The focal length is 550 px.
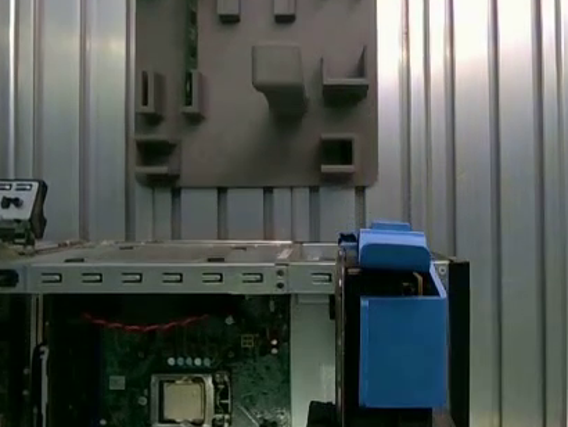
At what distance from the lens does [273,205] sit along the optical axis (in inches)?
18.79

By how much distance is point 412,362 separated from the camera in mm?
119

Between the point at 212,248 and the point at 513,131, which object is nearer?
the point at 212,248

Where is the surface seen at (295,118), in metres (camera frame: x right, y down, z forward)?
(0.011, -0.081, 0.469)

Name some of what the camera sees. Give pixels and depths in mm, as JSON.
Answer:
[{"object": "disk", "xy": [402, 336], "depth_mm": 119}]

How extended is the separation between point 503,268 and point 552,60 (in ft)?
0.624

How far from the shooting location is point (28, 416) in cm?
47.7

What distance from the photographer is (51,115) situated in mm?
492

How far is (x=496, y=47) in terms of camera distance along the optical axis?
0.463 meters

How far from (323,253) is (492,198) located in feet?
0.522

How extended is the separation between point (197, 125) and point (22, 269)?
7.90 inches

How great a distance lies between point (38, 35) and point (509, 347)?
0.491m

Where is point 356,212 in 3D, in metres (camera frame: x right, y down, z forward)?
(0.064, -0.001, 0.474)

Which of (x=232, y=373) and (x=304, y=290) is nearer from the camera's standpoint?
(x=304, y=290)

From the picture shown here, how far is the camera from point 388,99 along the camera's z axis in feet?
1.541

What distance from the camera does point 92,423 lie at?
0.466m

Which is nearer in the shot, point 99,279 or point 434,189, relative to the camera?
point 99,279

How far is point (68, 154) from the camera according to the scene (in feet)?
1.612
